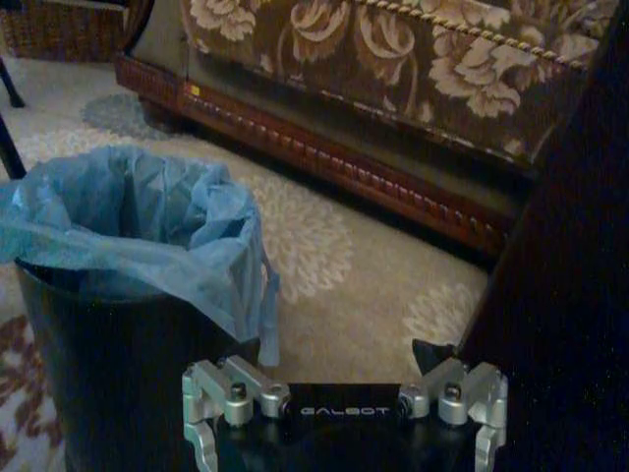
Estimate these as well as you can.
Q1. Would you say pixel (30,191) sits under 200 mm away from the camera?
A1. No

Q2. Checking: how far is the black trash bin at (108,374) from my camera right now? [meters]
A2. 0.296 m

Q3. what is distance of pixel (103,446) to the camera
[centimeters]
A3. 33.7 cm

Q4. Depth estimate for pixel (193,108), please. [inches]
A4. 38.9 in

